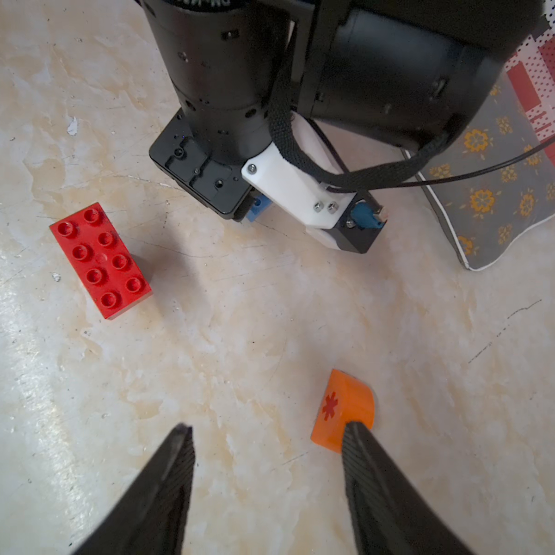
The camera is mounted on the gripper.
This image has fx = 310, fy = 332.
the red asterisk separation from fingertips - 20.5 cm.
